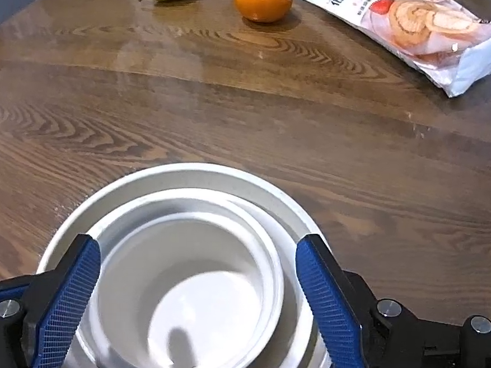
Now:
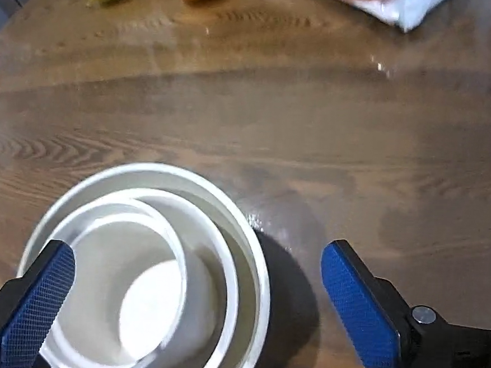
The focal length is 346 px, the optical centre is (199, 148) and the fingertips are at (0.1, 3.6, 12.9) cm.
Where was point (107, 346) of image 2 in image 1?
[137, 350]
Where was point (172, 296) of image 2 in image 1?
[214, 311]
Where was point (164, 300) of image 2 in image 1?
[204, 312]
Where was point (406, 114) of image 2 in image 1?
[444, 172]
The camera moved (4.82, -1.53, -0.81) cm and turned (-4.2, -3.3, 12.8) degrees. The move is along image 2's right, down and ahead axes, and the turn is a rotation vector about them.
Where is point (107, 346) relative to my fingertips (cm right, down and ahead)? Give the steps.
Match in image 1: (137, 350)
Lens distortion: too large to triangulate
Estimated depth ≈ 15.8 cm
Right of the camera ≈ -4.9 cm
Down from the camera ≈ 10.5 cm
From the fingertips = (right, down, depth) − fingertips = (-4.9, 10.5, 15.8) − (0.1, 3.6, 12.9) = (-5.0, 6.9, 2.9) cm
Between the fingers? no
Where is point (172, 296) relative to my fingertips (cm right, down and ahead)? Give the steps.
Match in image 1: (214, 311)
Lens distortion: noticeable, but triangulation still works here
With the camera's turn undone = (214, 311) rotated by (4.2, 3.3, -12.8) degrees = (265, 273)
Parallax in x = 265 − 172 = 93 px
Pixels from centre = 265 − 199 = 66 px
Depth = (focal length × move right − pixels from centre × move ahead) ÷ parallax = (346 × 4.82 − 66 × (-0.81)) ÷ 93 = (1667.72 − (-53.46)) ÷ 93 = 1721.18 ÷ 93 = 18.5 cm
Right of the camera ≈ -1.5 cm
Down from the camera ≈ 8.5 cm
From the fingertips = (right, down, depth) − fingertips = (-1.5, 8.5, 18.5) − (0.1, 3.6, 12.9) = (-1.6, 4.9, 5.6) cm
Between the fingers? no
